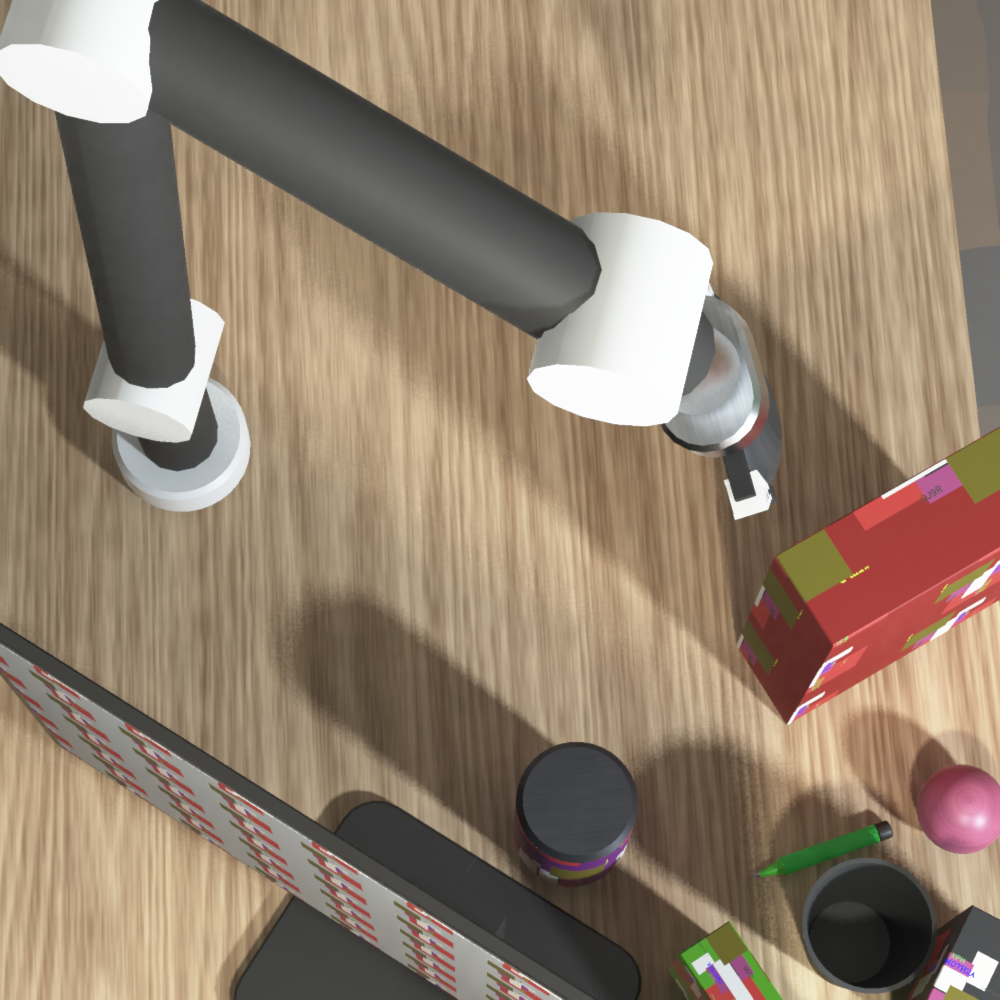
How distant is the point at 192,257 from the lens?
173.0cm

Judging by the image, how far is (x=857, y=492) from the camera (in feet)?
5.53

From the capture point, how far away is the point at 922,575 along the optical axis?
4.724 ft

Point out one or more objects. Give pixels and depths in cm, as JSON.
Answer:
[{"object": "box", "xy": [878, 582], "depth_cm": 143.8}, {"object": "ball", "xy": [960, 809], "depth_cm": 156.8}]

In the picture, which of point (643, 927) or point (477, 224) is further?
point (643, 927)

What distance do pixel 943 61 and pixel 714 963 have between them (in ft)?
4.93

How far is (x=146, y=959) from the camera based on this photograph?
159.2cm

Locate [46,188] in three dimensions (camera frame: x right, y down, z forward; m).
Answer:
(-0.315, -0.217, 1.744)

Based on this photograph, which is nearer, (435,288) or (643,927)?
(643,927)

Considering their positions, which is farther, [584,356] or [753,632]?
[753,632]

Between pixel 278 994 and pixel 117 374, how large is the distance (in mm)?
404

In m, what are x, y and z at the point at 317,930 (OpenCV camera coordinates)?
(-0.116, 0.273, 1.588)

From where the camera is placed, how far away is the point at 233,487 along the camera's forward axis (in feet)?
5.50

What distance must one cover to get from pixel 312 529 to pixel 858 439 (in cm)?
37.3

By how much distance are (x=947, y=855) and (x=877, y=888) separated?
0.241 feet

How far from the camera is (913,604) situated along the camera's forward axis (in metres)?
1.46

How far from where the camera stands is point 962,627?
5.446 feet

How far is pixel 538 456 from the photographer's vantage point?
1.69 metres
